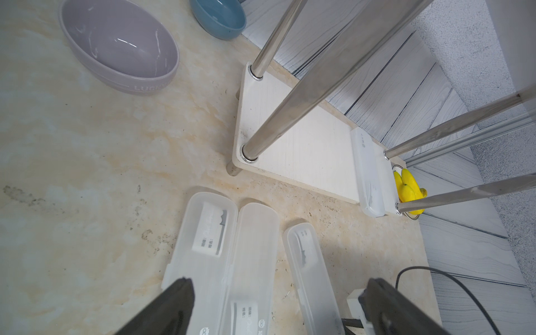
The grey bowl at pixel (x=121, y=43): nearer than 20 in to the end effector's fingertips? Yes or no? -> yes
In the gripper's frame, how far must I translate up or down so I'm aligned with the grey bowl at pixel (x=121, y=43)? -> 5.0 in up
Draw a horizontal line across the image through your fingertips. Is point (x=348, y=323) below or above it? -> below
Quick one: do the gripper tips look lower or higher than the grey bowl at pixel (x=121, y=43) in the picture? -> lower
